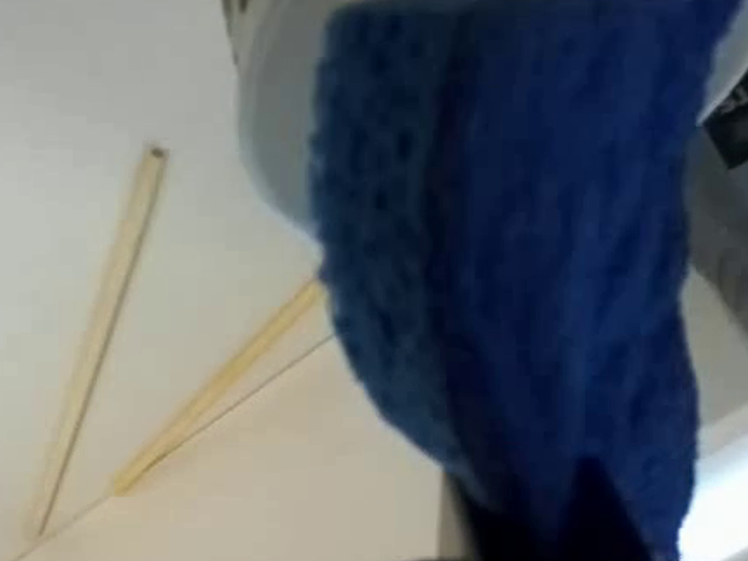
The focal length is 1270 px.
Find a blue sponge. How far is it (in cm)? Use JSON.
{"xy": [508, 94], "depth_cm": 13.4}
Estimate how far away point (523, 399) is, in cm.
14.7
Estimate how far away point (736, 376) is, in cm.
35.6
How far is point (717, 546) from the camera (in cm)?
42.6
